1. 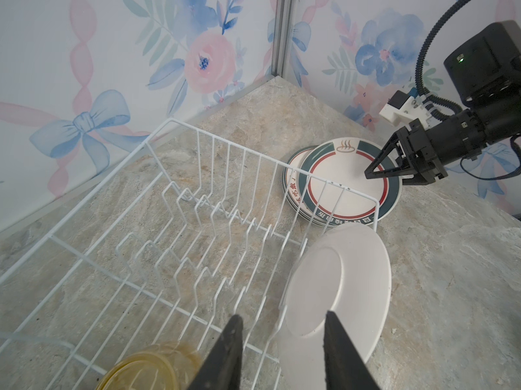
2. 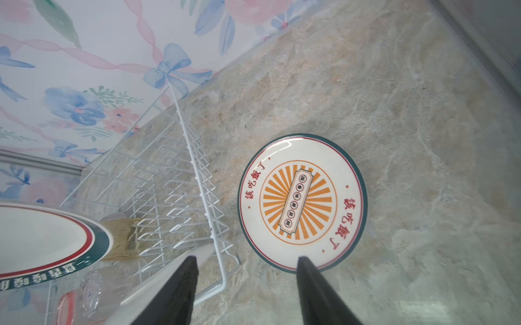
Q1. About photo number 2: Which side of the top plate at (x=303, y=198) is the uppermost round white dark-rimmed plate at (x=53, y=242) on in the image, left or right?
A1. left

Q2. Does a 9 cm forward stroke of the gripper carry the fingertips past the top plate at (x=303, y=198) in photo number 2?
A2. nope

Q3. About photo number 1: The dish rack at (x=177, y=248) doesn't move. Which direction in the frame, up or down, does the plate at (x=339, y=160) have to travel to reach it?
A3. down

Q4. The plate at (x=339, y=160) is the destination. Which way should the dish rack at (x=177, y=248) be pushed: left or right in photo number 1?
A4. right

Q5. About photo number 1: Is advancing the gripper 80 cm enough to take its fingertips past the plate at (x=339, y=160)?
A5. yep

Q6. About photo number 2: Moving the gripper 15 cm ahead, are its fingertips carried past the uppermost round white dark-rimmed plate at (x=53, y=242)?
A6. yep

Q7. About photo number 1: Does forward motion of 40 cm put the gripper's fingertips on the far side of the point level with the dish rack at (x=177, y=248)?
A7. yep

